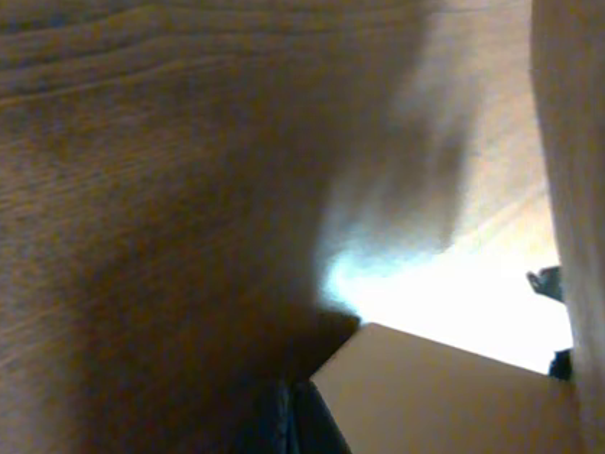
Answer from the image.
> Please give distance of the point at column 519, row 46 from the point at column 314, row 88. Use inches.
approx. 7.5 in
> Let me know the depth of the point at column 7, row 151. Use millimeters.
approx. 108 mm
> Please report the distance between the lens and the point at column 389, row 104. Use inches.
approx. 8.3 in
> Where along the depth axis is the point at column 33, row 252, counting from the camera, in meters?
approx. 0.117 m
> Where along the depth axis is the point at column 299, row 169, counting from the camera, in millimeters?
approx. 179 mm
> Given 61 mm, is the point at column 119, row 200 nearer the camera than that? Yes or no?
no
